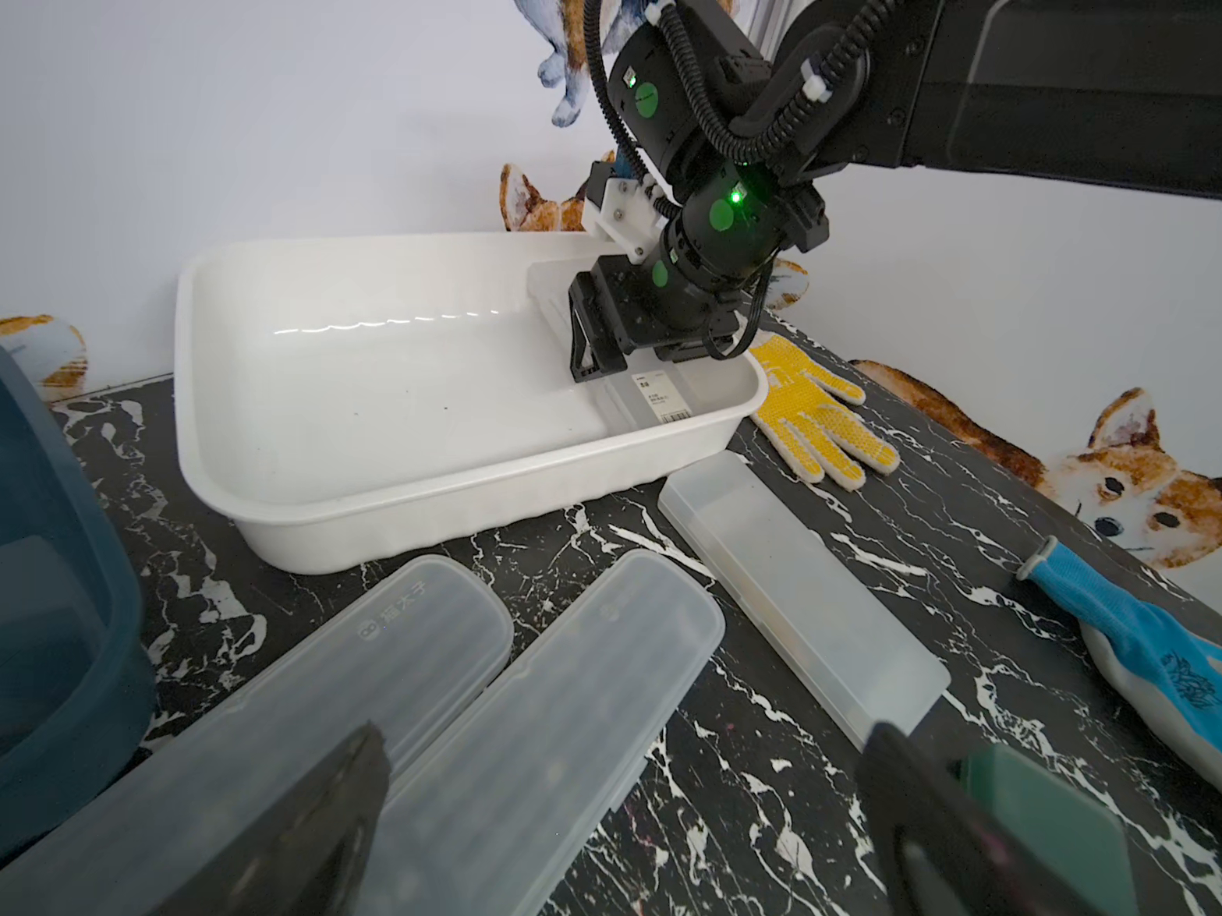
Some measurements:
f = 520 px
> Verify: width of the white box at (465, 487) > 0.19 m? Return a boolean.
True
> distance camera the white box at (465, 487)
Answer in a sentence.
Seen from the camera, the white box at (465, 487) lies at a depth of 26.1 cm.
